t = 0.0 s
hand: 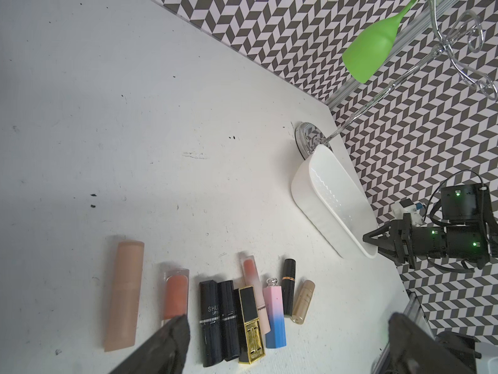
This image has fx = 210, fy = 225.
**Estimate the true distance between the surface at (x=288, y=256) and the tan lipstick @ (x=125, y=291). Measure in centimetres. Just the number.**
24.0

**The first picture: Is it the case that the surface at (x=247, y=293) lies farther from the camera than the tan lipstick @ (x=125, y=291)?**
Yep.

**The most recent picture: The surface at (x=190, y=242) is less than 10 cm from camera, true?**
Nope.

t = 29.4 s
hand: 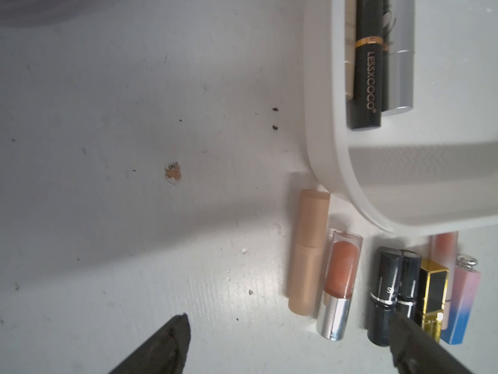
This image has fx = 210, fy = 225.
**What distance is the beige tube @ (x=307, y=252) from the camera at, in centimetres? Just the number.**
14.3

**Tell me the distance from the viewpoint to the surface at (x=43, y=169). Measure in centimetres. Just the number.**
13.8

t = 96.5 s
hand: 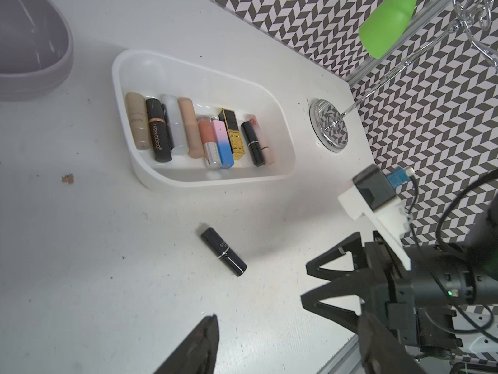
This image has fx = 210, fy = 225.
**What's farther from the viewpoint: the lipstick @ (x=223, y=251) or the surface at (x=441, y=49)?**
surface at (x=441, y=49)

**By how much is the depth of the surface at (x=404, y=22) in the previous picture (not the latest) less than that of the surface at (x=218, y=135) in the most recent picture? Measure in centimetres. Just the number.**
22.3

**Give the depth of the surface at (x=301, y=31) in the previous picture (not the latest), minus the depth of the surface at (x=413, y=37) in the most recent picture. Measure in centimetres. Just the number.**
-51.2

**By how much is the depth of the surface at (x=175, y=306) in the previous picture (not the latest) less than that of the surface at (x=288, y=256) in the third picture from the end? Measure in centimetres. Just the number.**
20.4

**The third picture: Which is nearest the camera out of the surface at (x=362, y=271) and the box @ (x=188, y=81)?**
surface at (x=362, y=271)

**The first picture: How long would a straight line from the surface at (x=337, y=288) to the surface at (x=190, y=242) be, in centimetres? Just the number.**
30.9

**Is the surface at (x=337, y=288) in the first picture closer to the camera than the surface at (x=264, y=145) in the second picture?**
Nope.

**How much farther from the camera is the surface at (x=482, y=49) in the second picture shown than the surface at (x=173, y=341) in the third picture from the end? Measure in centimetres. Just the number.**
7.6

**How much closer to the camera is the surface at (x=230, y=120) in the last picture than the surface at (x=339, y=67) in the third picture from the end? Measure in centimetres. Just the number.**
32.1

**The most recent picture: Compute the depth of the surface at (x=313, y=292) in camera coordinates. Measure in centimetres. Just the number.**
20.4

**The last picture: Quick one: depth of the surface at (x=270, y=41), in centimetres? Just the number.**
59.2

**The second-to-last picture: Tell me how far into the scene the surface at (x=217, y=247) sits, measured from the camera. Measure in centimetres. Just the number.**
15.2

